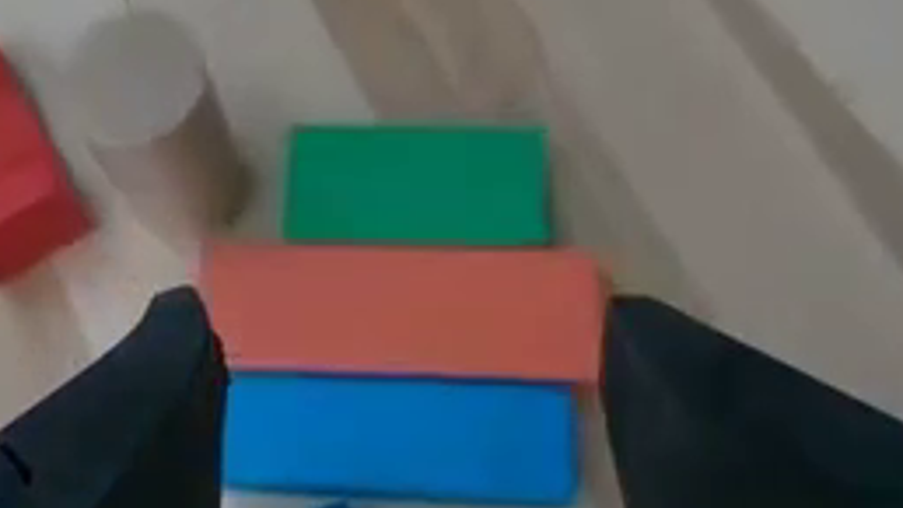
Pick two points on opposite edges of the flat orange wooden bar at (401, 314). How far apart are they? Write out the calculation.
Physical size ~ 2.9 cm
Edges: (401, 378), (403, 248)
Apparent size = sqrt((403 - 401)**2 + (378 - 248)**2) = 130 px
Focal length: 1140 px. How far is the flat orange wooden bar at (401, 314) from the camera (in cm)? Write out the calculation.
Distance from the camera = focal length * physical size / apparent size = 1140 * 2.9 / 130 = 25.4 cm
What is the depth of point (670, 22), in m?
0.290
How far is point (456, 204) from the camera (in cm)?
26.1
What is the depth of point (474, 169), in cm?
26.4
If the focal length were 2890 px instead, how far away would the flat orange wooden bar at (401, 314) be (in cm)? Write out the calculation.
Distance from the camera = focal length * physical size / apparent size = 2890 * 2.9 / 130 = 64.5 cm
